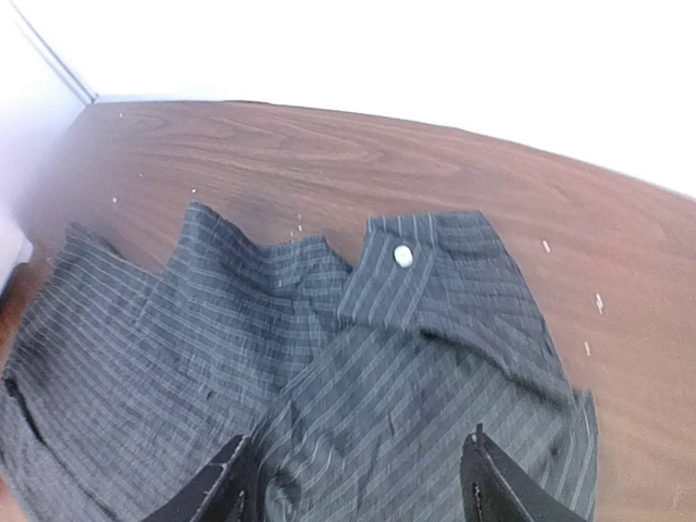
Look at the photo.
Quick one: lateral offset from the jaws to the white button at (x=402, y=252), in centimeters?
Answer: 3.1 cm to the right
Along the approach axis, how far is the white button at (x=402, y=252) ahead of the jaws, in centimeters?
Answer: about 16.3 cm
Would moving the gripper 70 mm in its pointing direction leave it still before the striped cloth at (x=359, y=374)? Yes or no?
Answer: yes
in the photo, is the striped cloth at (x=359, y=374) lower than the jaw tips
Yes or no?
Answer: no
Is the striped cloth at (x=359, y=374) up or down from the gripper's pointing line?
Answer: down
